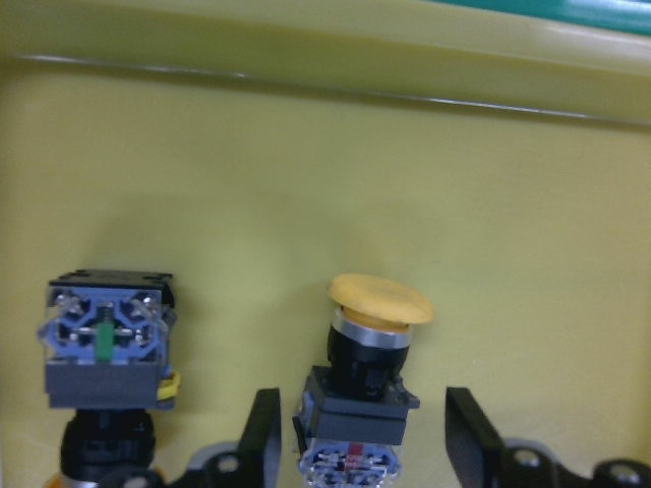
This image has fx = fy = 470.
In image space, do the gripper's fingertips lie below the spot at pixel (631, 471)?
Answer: No
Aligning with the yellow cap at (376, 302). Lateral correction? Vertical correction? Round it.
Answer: Right by 1 cm / up by 4 cm
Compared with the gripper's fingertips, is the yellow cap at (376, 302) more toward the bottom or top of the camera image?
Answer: Top
